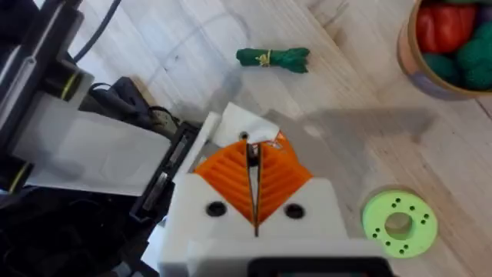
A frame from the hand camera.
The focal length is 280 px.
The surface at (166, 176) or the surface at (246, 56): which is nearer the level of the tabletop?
The surface at (246, 56).
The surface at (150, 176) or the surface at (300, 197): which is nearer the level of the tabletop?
The surface at (150, 176).
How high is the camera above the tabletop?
About 42 cm.
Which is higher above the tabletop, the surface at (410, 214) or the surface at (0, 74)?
The surface at (0, 74).
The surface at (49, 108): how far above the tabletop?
About 28 cm.
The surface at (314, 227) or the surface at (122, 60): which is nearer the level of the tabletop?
The surface at (122, 60).
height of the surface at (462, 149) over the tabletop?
About 0 cm.
